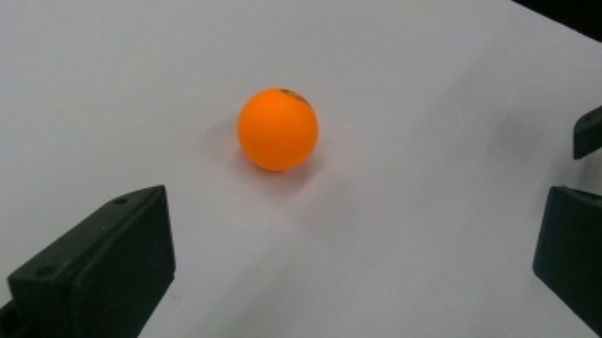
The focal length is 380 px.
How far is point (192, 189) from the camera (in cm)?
18.7
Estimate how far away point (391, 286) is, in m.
0.178
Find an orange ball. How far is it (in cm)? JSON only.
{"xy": [278, 124], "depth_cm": 17.7}
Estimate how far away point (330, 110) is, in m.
0.237
